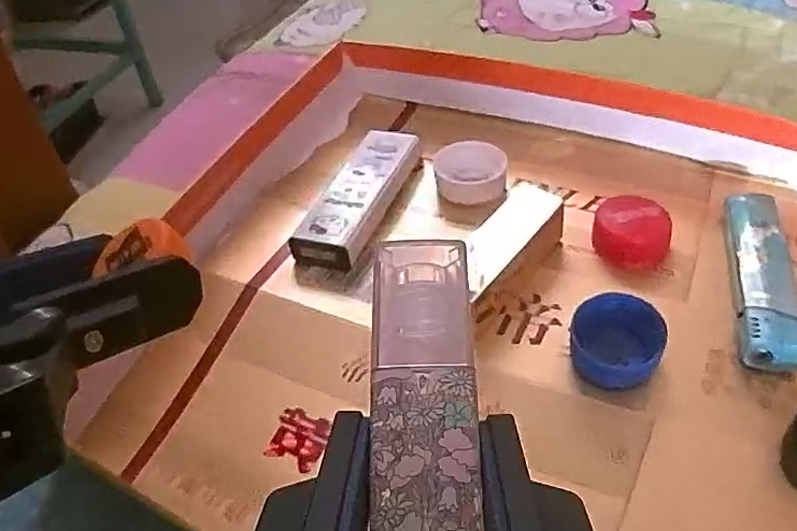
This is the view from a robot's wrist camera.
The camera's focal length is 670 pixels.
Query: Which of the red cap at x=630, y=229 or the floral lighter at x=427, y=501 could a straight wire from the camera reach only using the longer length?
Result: the red cap
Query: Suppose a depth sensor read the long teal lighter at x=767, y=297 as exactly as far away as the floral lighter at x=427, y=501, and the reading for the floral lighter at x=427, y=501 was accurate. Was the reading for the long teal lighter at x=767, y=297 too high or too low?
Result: too low
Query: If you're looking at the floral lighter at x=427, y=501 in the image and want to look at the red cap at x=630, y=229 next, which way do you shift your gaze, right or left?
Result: right
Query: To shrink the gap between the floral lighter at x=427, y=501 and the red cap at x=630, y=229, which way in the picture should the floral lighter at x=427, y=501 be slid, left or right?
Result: right
